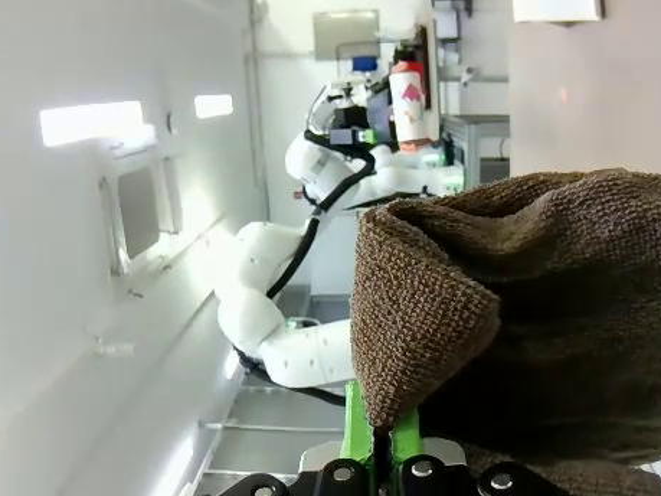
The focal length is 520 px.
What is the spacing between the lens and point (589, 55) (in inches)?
22.51

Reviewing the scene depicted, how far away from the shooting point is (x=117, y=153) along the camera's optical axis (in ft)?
9.30

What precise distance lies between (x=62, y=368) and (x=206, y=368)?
1.92 meters

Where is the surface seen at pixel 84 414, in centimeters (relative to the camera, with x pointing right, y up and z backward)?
(-122.9, -84.4, -235.7)

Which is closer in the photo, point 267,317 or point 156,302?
point 267,317

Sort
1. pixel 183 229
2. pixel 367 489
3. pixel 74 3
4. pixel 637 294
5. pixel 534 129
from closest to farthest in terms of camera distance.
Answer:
pixel 367 489
pixel 637 294
pixel 534 129
pixel 74 3
pixel 183 229

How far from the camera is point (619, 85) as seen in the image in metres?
0.50

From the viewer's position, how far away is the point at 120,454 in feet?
8.71

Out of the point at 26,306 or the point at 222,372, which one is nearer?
the point at 26,306

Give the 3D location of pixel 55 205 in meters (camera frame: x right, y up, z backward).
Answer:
(-1.295, 0.208, -2.247)

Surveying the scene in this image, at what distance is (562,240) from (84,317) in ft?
8.83

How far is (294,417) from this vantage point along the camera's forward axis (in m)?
4.26

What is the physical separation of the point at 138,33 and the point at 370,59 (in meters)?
3.12

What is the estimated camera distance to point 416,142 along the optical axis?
2.471ft

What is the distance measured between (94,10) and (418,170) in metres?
1.97

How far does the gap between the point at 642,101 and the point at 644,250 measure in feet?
1.39

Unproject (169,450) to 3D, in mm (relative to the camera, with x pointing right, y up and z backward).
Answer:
(-1083, -1389, -3294)

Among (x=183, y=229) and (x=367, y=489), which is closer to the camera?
(x=367, y=489)

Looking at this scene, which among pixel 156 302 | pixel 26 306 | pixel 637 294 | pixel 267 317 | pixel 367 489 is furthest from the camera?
pixel 156 302

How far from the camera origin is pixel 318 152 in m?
1.02

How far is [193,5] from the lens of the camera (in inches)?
159.60

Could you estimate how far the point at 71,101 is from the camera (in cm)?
235.6

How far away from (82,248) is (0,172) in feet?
2.30
